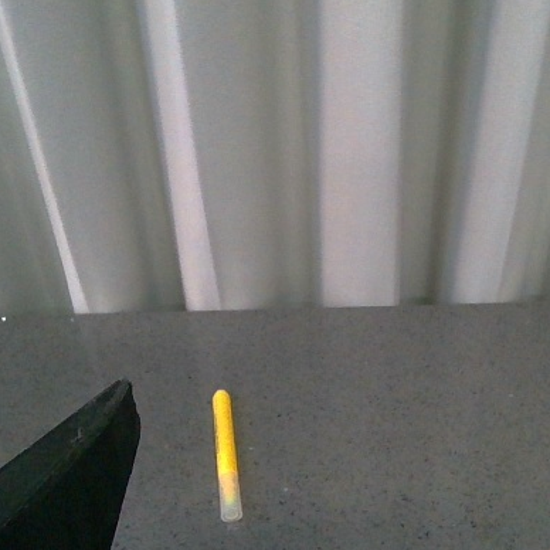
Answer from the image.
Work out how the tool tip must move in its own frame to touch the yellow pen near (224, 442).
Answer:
Left: 8.2 cm, down: 28.6 cm, forward: 25.8 cm.
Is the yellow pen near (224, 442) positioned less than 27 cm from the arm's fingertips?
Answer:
No.
